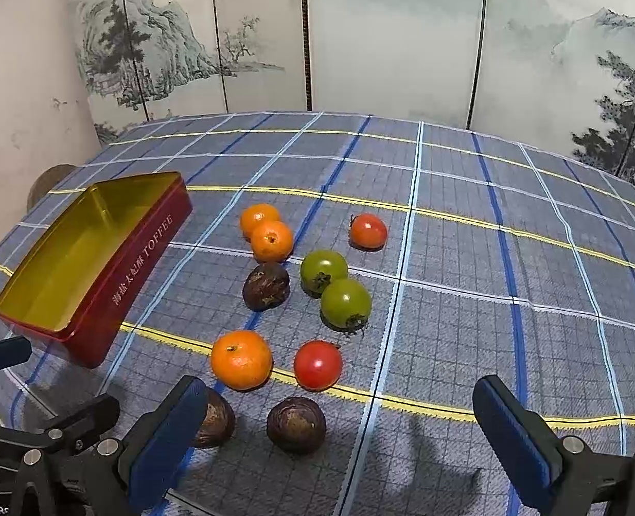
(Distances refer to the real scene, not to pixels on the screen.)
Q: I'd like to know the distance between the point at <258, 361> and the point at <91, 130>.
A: 2048 millimetres.
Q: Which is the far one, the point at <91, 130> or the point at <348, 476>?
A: The point at <91, 130>.
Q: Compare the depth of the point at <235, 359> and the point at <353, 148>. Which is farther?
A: The point at <353, 148>.
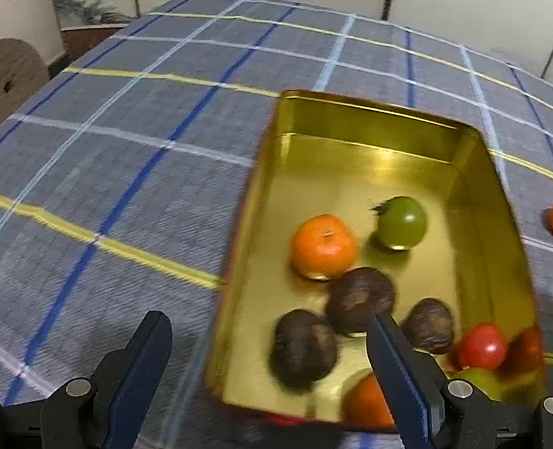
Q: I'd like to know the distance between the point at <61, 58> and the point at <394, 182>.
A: 1817 millimetres.
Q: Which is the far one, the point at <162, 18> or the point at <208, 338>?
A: The point at <162, 18>.
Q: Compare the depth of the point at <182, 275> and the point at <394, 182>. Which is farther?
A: The point at <394, 182>.
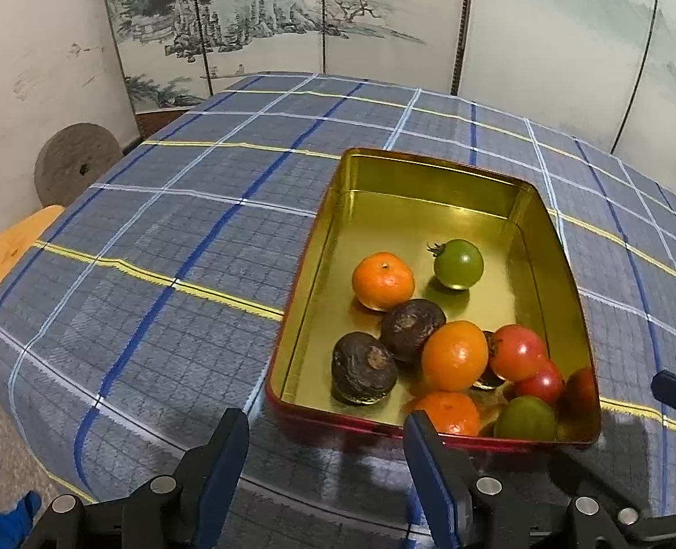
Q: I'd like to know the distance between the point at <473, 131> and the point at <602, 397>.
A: 404 millimetres.
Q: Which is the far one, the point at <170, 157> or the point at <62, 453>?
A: The point at <170, 157>.
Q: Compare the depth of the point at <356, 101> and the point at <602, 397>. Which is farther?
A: The point at <356, 101>.
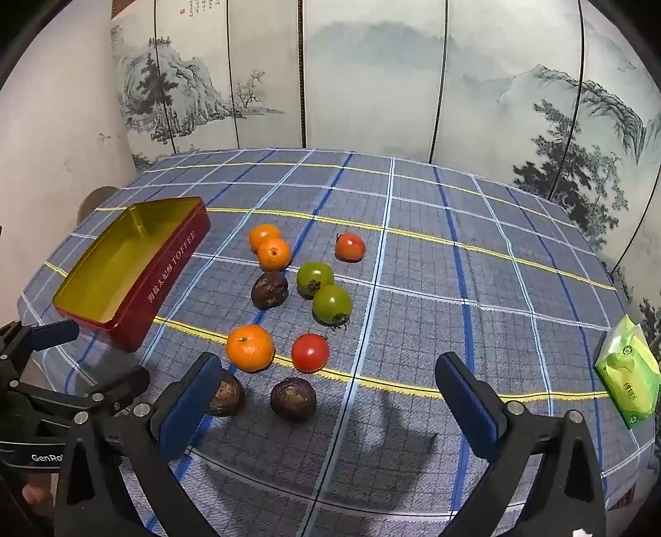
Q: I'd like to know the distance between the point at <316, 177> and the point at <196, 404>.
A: 470 millimetres.
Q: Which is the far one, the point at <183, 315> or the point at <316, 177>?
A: The point at <316, 177>.
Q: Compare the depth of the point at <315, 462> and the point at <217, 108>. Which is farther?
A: The point at <217, 108>.
